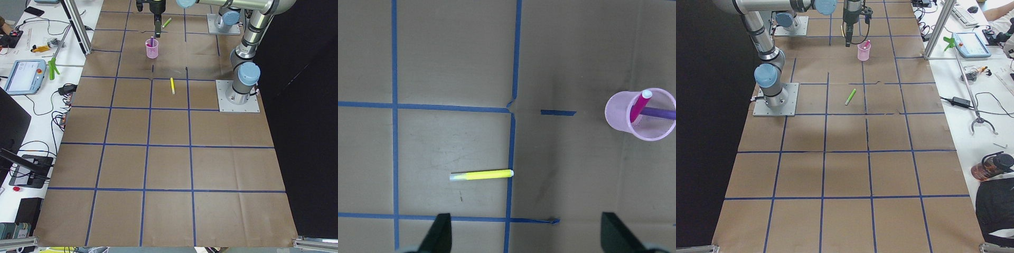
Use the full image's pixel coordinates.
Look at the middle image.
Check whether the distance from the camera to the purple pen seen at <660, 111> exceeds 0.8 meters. no
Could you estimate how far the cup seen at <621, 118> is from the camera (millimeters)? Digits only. 441
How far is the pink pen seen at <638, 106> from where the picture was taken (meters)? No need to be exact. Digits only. 0.42
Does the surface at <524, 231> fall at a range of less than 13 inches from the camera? no
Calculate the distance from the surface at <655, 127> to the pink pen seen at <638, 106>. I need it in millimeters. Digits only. 69
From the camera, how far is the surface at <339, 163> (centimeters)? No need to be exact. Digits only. 50
